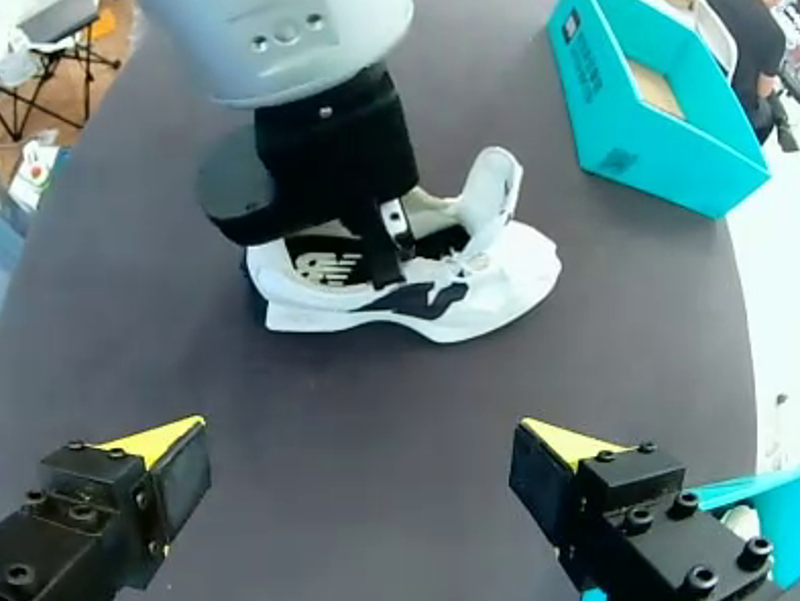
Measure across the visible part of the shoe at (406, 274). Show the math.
True span ≈ 24.5 cm
Opposite edges: (274, 330), (524, 225)
Span in pixels = √((524 − 274)² + (330 − 225)²) = 271 px
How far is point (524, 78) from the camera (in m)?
0.570
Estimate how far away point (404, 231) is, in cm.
22.3
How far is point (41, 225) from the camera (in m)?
0.381
